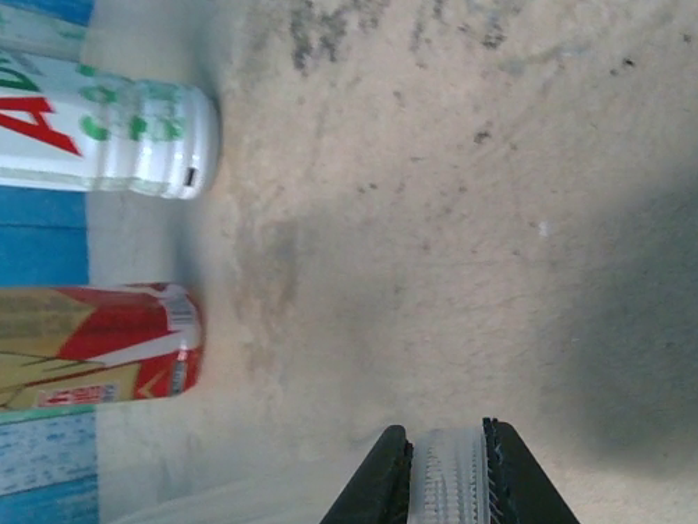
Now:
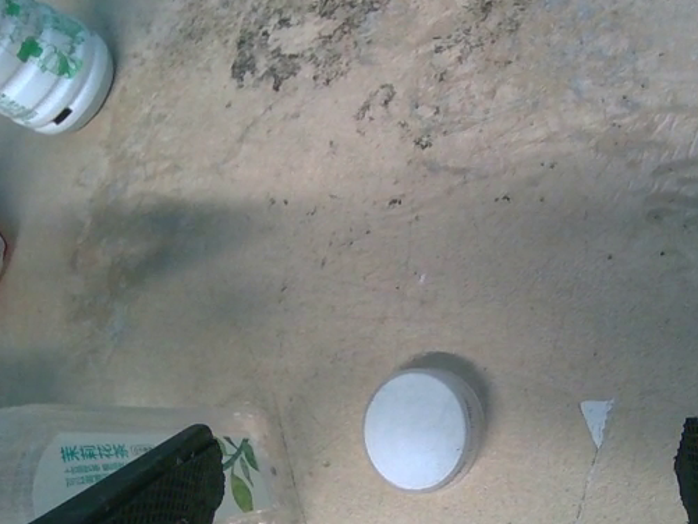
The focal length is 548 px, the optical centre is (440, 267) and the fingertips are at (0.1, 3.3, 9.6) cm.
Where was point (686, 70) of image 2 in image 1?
out of view
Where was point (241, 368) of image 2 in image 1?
[383, 394]
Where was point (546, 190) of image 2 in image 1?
[691, 19]
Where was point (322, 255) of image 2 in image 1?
[423, 237]
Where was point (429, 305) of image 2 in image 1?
[563, 266]
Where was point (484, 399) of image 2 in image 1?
[681, 393]
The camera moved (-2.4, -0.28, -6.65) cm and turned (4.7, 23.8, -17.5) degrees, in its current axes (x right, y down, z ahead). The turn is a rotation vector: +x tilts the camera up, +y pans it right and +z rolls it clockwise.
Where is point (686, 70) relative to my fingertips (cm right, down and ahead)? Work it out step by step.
Match in image 1: out of view, so can't triangulate
Estimated depth ≈ 18.0 cm
Right of the camera = (x - centre x) × depth / focal length = (686 - 440) × 18.0 / 548 = 8.1 cm
Down from the camera = (y - centre y) × depth / focal length = (70 - 267) × 18.0 / 548 = -6.5 cm
Offset = (right, down, depth) - fingertips = (8.1, -6.5, 18.0) - (0.1, 3.3, 9.6) = (8.0, -9.8, 8.4) cm
Between the fingers? no
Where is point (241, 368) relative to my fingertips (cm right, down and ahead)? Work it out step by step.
Match in image 1: (383, 394)
Lens distortion: small
Corrected for the turn = (383, 394) rotated by (-4.7, -23.8, 17.5) degrees = (72, 401)
Disparity in x = 72 - 241 = -169 px
Pixels from centre = 72 - 440 = -368 px
Depth = (focal length × move right - pixels from centre × move ahead) / disparity = (548 × (-2.4) - (-368) × (-6.65)) / (-169) = (-1315.2 - 2447.2) / (-169) = -3762.4 / (-169) = 22.3 cm
Right of the camera = (x - centre x) × depth / focal length = (241 - 440) × 22.3 / 548 = -8.1 cm
Down from the camera = (y - centre y) × depth / focal length = (368 - 267) × 22.3 / 548 = 4.1 cm
Offset = (right, down, depth) - fingertips = (-8.1, 4.1, 22.3) - (0.1, 3.3, 9.6) = (-8.2, 0.8, 12.7) cm
Between the fingers? no
